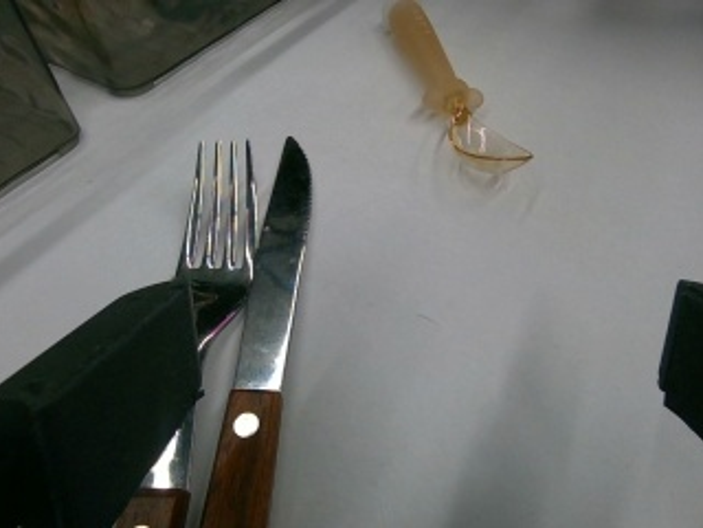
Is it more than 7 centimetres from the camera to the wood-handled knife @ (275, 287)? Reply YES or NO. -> YES
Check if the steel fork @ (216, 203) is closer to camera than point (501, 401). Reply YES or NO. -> NO
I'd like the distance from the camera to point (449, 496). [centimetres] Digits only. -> 11.4
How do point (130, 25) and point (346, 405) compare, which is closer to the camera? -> point (346, 405)
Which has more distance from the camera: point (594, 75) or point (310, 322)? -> point (594, 75)
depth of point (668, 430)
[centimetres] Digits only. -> 12.4
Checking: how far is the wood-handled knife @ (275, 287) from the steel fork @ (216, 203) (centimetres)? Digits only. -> 4.5
